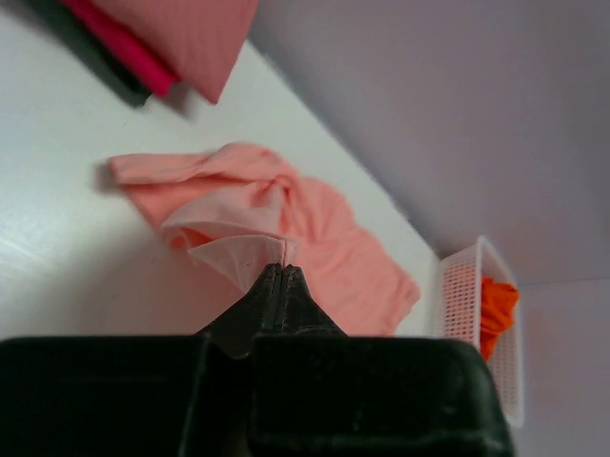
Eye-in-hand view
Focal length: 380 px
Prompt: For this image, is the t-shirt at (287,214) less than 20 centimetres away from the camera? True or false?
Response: false

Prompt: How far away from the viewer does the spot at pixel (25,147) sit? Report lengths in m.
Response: The spot at pixel (25,147) sits about 0.320 metres away.

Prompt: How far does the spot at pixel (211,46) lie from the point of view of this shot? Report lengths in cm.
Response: That's 39.4 centimetres.

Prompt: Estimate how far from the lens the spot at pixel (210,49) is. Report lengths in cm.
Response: The spot at pixel (210,49) sits about 39.3 centimetres away.

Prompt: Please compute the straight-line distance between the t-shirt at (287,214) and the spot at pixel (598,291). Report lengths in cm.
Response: 78.8 centimetres

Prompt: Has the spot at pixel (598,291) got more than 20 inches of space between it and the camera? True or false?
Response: true

